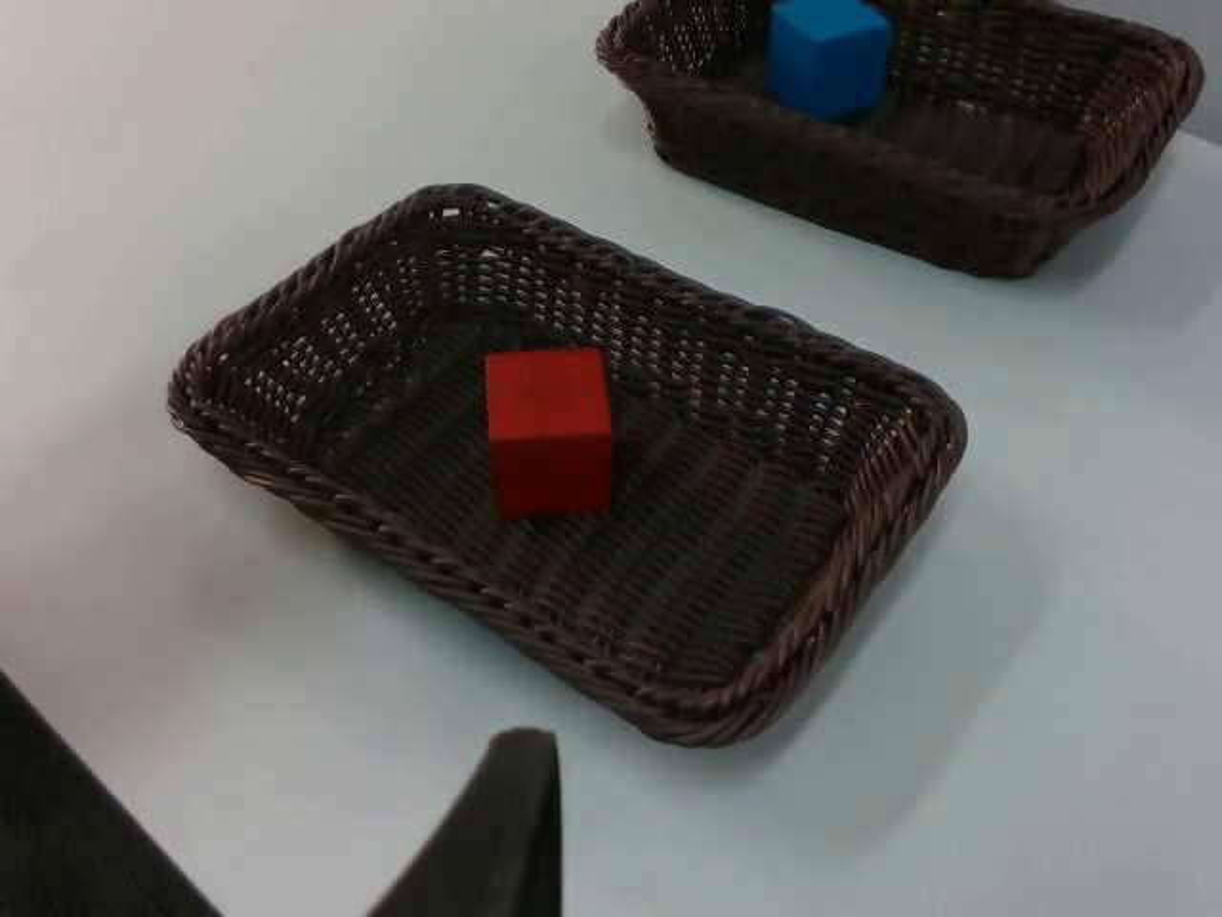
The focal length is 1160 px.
Suppose the image were accidentally flipped horizontally. Would the red cube seen at (548,405) then show up to the right or left of the blue cube seen at (829,46)?
a: left
b: right
b
Does nudging the red cube seen at (548,405) on its left side, as the camera sees it, move it farther or closer, relative to the blue cube seen at (829,46)?
a: farther
b: closer
b
